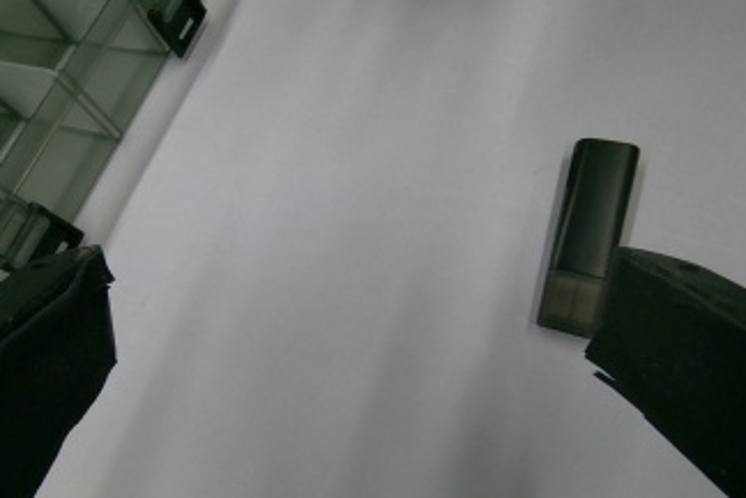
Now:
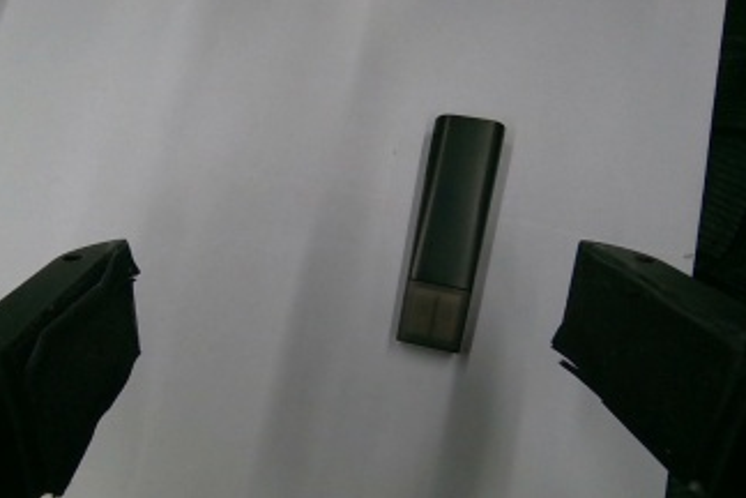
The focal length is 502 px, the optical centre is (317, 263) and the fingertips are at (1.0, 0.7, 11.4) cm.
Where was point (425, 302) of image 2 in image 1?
[566, 288]
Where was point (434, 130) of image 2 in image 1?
[573, 152]
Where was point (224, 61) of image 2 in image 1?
[388, 99]
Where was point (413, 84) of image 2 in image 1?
[556, 118]
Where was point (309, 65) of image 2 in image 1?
[462, 103]
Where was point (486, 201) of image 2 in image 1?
[623, 208]
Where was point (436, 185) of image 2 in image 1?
[576, 193]
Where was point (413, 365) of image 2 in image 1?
[551, 347]
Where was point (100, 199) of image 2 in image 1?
[276, 198]
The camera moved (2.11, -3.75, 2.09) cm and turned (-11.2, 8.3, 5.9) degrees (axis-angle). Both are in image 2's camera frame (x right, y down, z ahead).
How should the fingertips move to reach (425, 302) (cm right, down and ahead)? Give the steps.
Same point in image 1: (566, 288)
Lens distortion: small
Without the rotation = (566, 288) rotated by (11.2, -8.3, -5.9) degrees = (480, 170)
Parallax in y = 170 − 302 = -132 px
Pixels from centre = 170 − 263 = -93 px
Depth = (focal length × move down − pixels from centre × move ahead) / parallax = (502 × (-3.75) − (-93) × 2.09) / (-132) = (-1882.5 − (-194.37)) / (-132) = -1688.13 / (-132) = 12.8 cm
Right of the camera = (x − centre x) × depth / focal length = (425 − 317) × 12.8 / 502 = 2.8 cm
Down from the camera = (y − centre y) × depth / focal length = (302 − 263) × 12.8 / 502 = 1.0 cm
Offset = (right, down, depth) − fingertips = (2.8, 1.0, 12.8) − (1.0, 0.7, 11.4) = (1.8, 0.3, 1.4) cm
Between the fingers? maybe
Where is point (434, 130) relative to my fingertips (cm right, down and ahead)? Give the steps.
Same point in image 1: (573, 152)
Lens distortion: small
Without the rotation = (573, 152) rotated by (11.2, -8.3, -5.9) degrees = (483, 30)
Parallax in y = 30 − 130 = -100 px
Pixels from centre = 30 − 263 = -233 px
Depth = (focal length × move down − pixels from centre × move ahead) / parallax = (502 × (-3.75) − (-233) × 2.09) / (-100) = (-1882.5 − (-486.97)) / (-100) = -1395.53 / (-100) = 14.0 cm
Right of the camera = (x − centre x) × depth / focal length = (434 − 317) × 14.0 / 502 = 3.3 cm
Down from the camera = (y − centre y) × depth / focal length = (130 − 263) × 14.0 / 502 = -3.7 cm
Offset = (right, down, depth) − fingertips = (3.3, -3.7, 14.0) − (1.0, 0.7, 11.4) = (2.3, -4.4, 2.6) cm
Between the fingers? no
